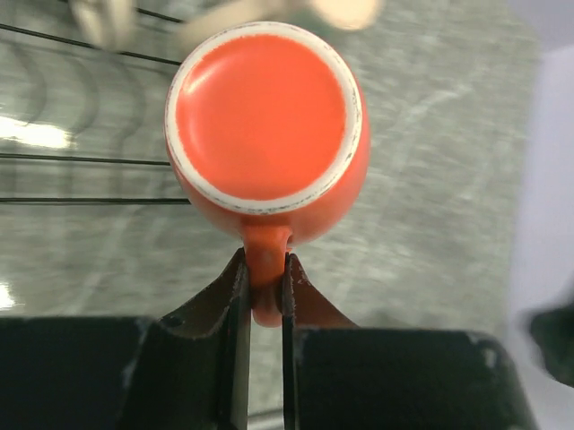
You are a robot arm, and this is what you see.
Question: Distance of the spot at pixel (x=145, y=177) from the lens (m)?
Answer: around 0.324 m

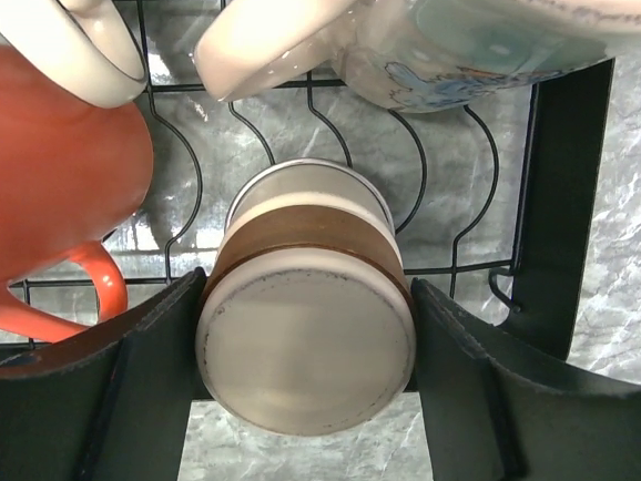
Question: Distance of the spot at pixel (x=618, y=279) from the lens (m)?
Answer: around 0.245 m

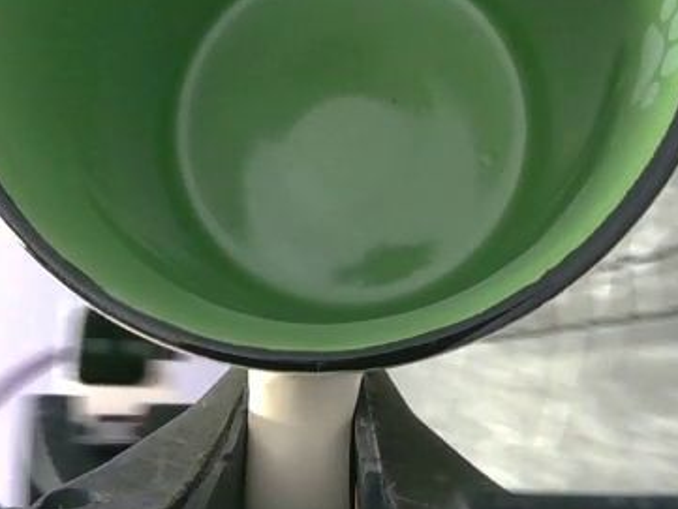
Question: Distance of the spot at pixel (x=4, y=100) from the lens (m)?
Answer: around 0.101 m

